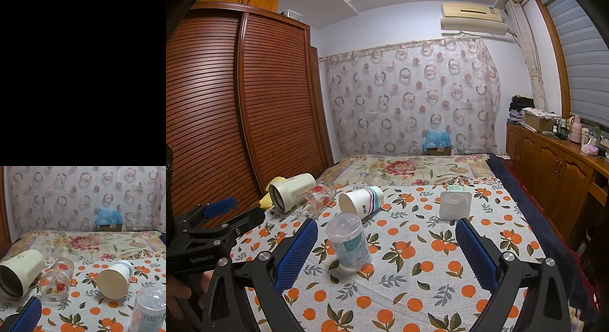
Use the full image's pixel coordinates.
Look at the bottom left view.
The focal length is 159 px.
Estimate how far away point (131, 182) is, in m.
2.062
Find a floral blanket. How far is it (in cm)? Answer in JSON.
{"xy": [96, 242], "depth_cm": 135.8}
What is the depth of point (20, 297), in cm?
31.1
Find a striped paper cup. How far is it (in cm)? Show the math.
Pixel: (115, 280)
Endpoints: (98, 274), (129, 282)
Size in pixels = sqrt((129 - 98)^2 + (282 - 274)^2) = 32 px
Real size ≈ 6.8 cm
Distance = focal length * real size / size in pixels = 159 * 6.8 / 32 = 33.8 cm
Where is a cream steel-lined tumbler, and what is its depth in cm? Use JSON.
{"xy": [17, 273], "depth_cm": 28.6}
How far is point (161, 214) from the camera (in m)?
2.305
